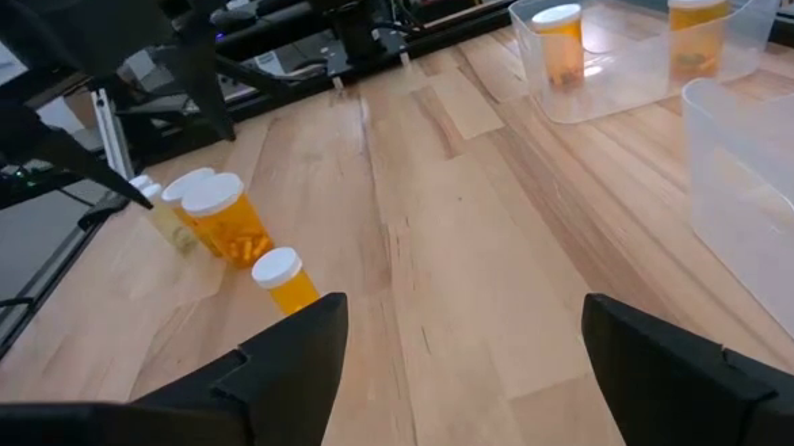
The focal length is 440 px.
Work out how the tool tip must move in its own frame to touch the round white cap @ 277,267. Left by 9.4 cm / down by 4.6 cm / forward by 12.2 cm
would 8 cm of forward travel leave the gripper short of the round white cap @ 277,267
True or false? True
